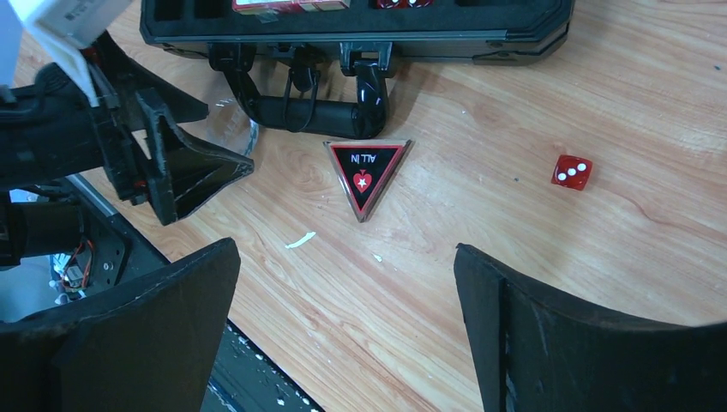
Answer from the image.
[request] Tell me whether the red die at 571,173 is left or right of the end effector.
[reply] right
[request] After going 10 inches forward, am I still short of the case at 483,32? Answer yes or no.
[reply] no
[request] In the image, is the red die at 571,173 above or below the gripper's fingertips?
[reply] above
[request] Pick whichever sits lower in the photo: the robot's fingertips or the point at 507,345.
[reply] the point at 507,345
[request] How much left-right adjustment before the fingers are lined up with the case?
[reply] right 2.7 inches
